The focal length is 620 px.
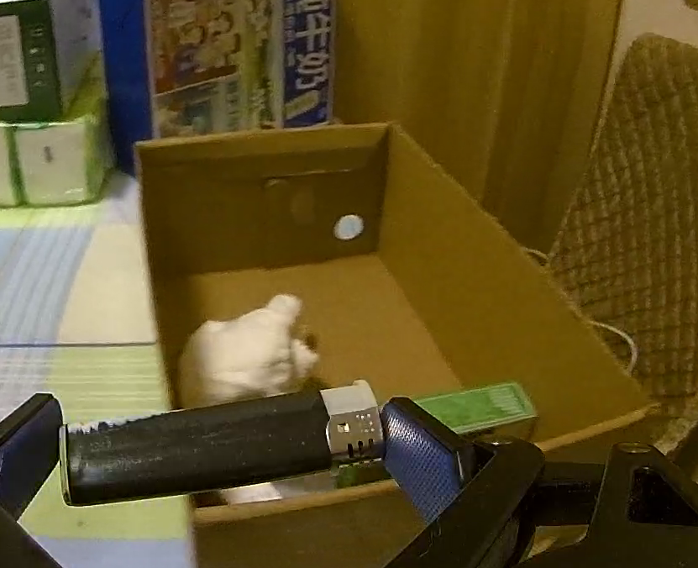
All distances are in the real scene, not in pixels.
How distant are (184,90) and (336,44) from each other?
0.908 feet

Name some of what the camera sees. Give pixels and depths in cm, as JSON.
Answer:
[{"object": "open cardboard box", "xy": [501, 263], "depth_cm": 38.9}, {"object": "padded chair", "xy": [684, 222], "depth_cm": 72.3}, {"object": "flat green packet", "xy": [475, 402], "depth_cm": 36.4}]

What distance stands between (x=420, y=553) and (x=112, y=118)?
67.2 centimetres

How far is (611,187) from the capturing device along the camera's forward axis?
861 mm

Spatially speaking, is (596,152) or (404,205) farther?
(596,152)

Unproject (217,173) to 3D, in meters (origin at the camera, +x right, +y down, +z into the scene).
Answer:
(-0.102, -0.087, 0.481)

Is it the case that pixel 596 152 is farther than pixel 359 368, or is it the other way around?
pixel 596 152

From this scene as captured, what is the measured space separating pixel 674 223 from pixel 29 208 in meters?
0.776

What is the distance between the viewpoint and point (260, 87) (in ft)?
2.278

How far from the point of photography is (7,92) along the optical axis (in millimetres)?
529

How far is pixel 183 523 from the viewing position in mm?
339

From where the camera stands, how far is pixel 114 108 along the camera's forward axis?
63.4cm

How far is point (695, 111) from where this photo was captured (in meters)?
0.695

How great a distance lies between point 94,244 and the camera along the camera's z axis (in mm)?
559

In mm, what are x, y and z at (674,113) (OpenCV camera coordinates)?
(440, -214, 734)

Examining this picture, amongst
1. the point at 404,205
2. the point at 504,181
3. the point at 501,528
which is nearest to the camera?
the point at 501,528

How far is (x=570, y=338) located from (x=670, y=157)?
0.554 metres

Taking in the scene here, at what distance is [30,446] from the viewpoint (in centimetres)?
10.8
